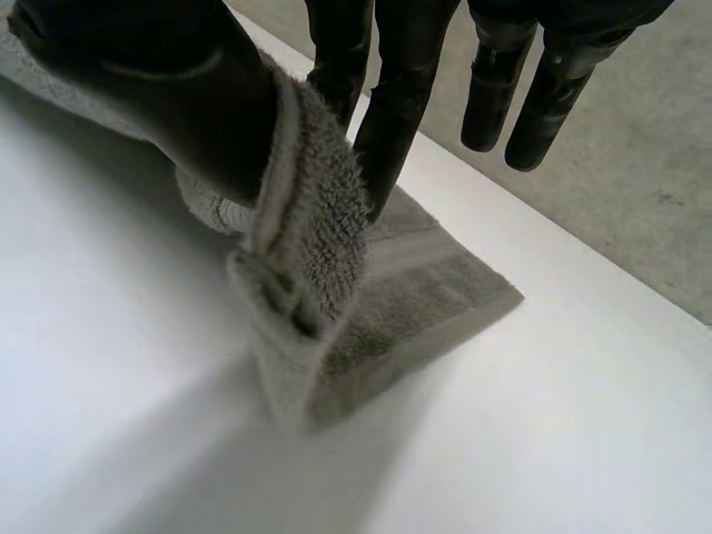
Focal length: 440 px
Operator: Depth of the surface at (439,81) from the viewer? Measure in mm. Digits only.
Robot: 677
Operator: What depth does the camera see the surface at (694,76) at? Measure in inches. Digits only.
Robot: 20.6
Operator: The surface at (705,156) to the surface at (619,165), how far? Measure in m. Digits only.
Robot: 0.092
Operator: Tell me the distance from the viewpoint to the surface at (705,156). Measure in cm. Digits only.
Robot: 54.0
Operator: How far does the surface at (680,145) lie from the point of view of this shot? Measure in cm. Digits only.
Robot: 55.0
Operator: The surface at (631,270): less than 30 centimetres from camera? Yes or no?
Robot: No.
